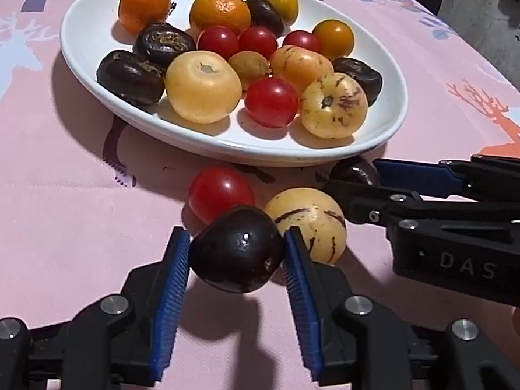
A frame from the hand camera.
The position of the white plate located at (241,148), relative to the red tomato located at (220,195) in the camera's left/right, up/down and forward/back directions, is 0.009 metres right, 0.020 metres up and 0.003 metres forward.
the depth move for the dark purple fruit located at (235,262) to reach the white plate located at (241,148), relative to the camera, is farther
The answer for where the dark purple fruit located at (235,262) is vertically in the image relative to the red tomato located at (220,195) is down.
